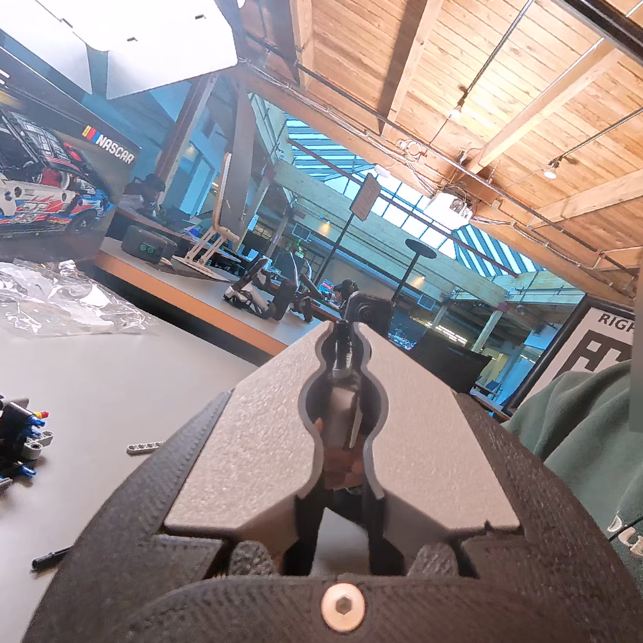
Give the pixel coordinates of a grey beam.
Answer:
[145,446]

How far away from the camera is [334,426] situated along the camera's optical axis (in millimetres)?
243

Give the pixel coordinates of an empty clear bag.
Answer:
(45, 297)

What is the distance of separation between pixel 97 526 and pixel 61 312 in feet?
1.68

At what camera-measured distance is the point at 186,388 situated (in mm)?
475

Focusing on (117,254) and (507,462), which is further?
(117,254)

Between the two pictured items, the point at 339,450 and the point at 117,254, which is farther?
the point at 117,254

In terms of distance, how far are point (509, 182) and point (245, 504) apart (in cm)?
586.6

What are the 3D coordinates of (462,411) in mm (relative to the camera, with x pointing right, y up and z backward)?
(35, -23, -86)

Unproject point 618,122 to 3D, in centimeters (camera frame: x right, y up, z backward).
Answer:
(261.5, 170.8, -320.4)

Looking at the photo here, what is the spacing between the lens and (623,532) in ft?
0.67

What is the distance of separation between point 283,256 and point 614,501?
4.70m

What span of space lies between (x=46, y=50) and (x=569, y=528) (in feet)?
2.51

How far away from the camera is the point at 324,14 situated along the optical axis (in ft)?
13.60

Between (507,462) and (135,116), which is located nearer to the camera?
(507,462)

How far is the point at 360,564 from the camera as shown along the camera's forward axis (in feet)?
0.96

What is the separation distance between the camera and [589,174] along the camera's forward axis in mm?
4019

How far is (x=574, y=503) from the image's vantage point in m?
0.06

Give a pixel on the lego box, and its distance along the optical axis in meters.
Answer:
(8, 152), 0.499 meters

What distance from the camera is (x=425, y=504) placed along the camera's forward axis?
6.3 cm
